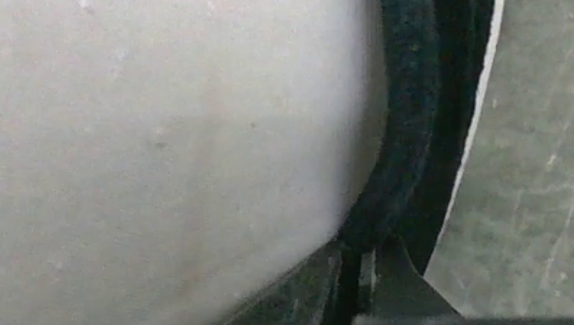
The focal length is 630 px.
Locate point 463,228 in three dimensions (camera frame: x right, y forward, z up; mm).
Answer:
(94, 324, -35)

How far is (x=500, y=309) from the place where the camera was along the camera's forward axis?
29.6cm

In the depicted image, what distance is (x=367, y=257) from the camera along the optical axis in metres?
0.119

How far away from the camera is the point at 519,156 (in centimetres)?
28.0

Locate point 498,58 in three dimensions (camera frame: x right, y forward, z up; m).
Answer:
(0.102, 0.292, 0.051)

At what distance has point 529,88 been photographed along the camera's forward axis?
0.271 metres

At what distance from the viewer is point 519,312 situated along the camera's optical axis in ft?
0.929

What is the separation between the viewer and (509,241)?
28.8cm

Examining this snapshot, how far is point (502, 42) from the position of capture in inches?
11.35

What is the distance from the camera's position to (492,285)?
30.2cm

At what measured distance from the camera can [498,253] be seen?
0.973ft

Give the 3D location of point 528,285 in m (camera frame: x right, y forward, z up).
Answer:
(0.112, 0.277, -0.057)

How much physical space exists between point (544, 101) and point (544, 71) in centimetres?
1.3
